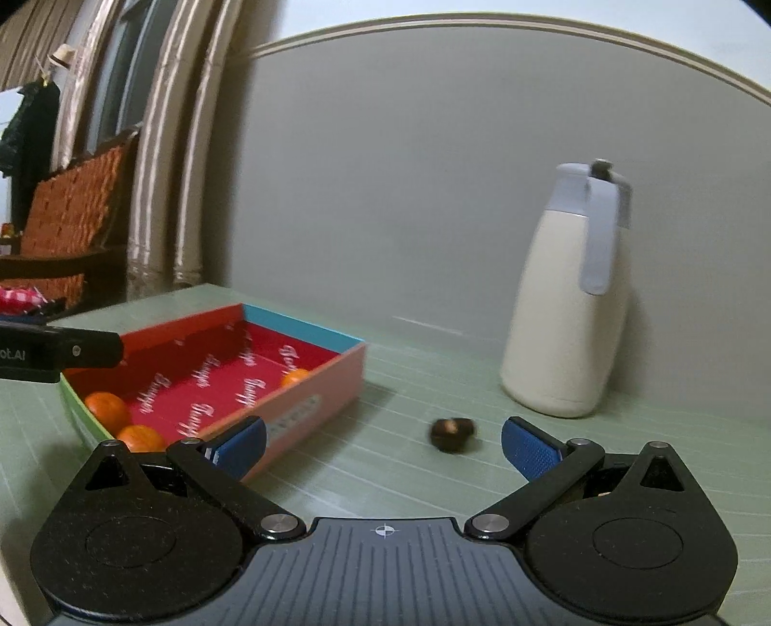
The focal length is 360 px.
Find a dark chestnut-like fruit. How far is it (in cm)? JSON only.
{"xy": [451, 436], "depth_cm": 27.1}
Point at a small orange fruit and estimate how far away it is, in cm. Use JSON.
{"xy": [111, 411], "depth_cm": 19.6}
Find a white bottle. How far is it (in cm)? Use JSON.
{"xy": [571, 275], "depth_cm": 30.8}
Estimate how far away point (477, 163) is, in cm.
47.3
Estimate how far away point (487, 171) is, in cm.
47.0
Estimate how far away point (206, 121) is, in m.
0.589
